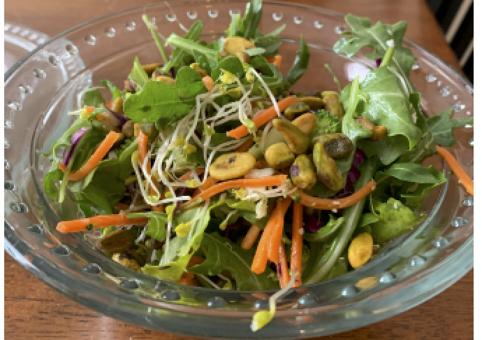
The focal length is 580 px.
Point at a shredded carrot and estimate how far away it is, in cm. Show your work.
Location: (237, 185)
Opposite edges: (179, 207), (286, 175)
Size in the image = √((286 − 179)² + (207 − 175)²) = 112 px
Actual size ≈ 3.8 cm
Depth = focal length × actual size / size in the image = 580 × 3.8 / 112 = 19.7 cm
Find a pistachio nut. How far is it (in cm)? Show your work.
Location: (327, 168)
Opposite edges: (314, 145), (338, 190)
Size in the image = √((338 − 314)² + (190 − 145)²) = 51 px
Actual size ≈ 1.8 cm
Depth = focal length × actual size / size in the image = 580 × 1.8 / 51 = 20.5 cm
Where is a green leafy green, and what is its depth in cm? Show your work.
Location: (232, 263)
Opposite edges: (200, 245), (275, 288)
Size in the image = √((275 − 200)² + (288 − 245)²) = 86 px
Actual size ≈ 3.0 cm
Depth = focal length × actual size / size in the image = 580 × 3.0 / 86 = 20.2 cm
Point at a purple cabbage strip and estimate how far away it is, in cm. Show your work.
Location: (74, 143)
Opposite edges: (63, 164), (82, 127)
Size in the image = √((82 − 63)² + (164 − 127)²) = 42 px
Actual size ≈ 1.6 cm
Depth = focal length × actual size / size in the image = 580 × 1.6 / 42 = 22.1 cm
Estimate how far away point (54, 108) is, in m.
0.25
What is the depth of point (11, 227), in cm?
19.2
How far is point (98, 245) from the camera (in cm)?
20.8
